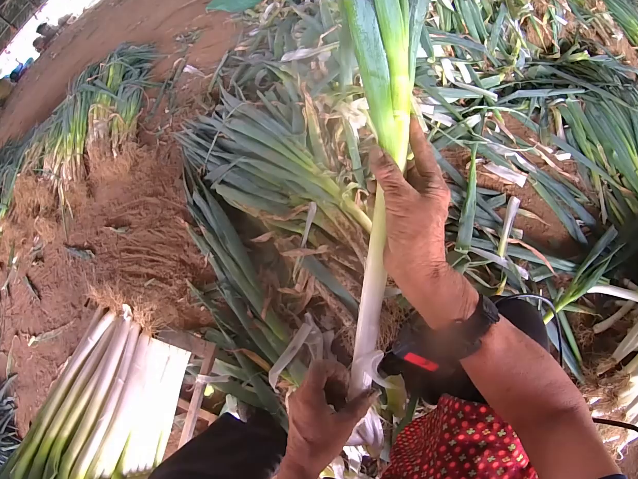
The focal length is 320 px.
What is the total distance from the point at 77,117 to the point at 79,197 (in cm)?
46.2

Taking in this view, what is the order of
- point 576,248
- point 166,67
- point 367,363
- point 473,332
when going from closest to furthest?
1. point 473,332
2. point 367,363
3. point 576,248
4. point 166,67

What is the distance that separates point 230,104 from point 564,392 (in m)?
1.131

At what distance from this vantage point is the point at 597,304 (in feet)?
2.049

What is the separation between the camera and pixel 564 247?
735 millimetres

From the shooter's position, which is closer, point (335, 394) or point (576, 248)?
point (335, 394)

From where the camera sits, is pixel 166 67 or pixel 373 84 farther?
pixel 166 67

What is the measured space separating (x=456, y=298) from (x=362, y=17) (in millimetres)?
287

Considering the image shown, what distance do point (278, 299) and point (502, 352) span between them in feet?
2.178

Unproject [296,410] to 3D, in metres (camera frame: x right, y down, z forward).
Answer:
(-0.023, 0.179, 0.299)

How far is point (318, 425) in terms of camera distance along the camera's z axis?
0.287 metres

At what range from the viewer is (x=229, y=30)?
1654 millimetres

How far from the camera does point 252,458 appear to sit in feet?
1.614

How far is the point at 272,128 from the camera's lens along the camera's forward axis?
0.874m

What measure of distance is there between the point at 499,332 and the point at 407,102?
0.777ft

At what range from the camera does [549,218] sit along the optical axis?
2.580 feet

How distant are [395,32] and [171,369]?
2.361ft

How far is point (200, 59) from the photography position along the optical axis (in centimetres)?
157.4

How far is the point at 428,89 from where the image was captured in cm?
95.0

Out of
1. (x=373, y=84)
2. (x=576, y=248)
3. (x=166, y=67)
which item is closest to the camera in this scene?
(x=373, y=84)

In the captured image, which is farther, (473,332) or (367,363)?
(367,363)

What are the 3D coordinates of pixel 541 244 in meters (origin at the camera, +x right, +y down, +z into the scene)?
(0.635, -0.002, 0.745)

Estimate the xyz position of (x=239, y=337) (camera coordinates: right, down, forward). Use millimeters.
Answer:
(-217, 268, 826)
